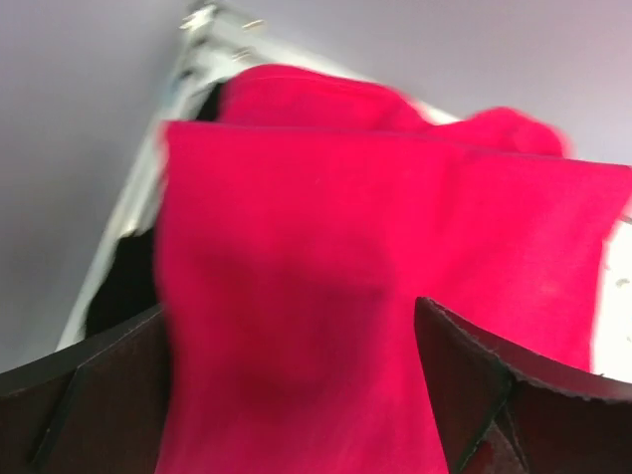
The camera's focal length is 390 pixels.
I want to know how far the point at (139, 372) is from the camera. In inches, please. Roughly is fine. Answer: 4 in.
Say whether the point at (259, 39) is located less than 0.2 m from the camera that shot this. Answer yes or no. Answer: No.
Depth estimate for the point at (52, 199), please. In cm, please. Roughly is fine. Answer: 21 cm.
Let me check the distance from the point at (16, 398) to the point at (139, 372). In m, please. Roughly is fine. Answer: 0.04 m.
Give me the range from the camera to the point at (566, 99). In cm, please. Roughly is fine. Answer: 29 cm.
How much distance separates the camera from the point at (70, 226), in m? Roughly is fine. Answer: 0.24 m.
